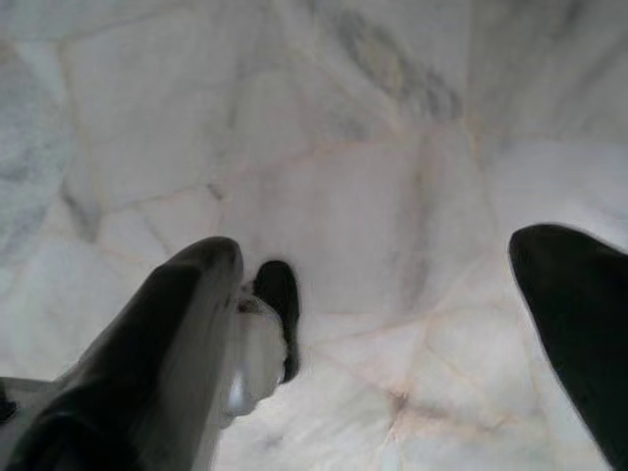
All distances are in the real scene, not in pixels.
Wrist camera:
As the crow flies, point [238, 18] to point [44, 286] is 56 centimeters.
Measured point to point, point [292, 285] and point [389, 264] are 16 centimeters apart.
Measured from the camera, point [292, 285] is 63 centimeters away.
